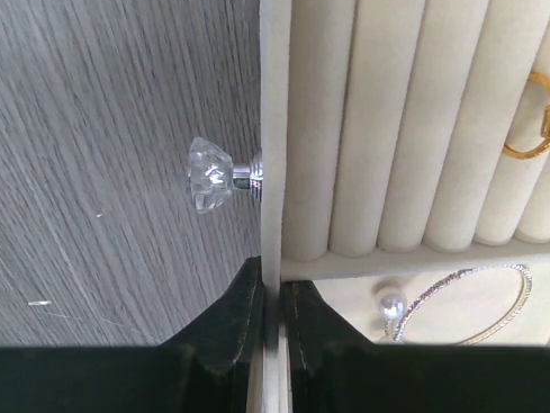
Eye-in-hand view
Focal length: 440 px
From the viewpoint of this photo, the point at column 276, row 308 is 11.9 centimetres away.
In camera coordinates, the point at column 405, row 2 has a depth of 8.6 centimetres.
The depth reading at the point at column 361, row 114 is 10.2 centimetres.
